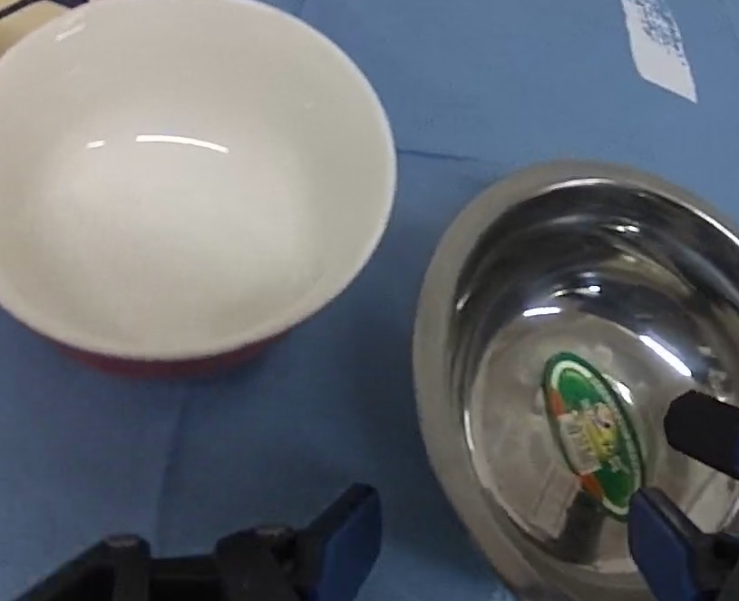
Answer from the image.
Tell me if the point at (417, 549) is beyond 15 in from the camera. Reply YES or NO.
NO.
Tell me the distance from the viewpoint to the point at (512, 560).
About 5.2 in.
I'd like the distance from the camera to the point at (518, 7).
About 12.1 in.
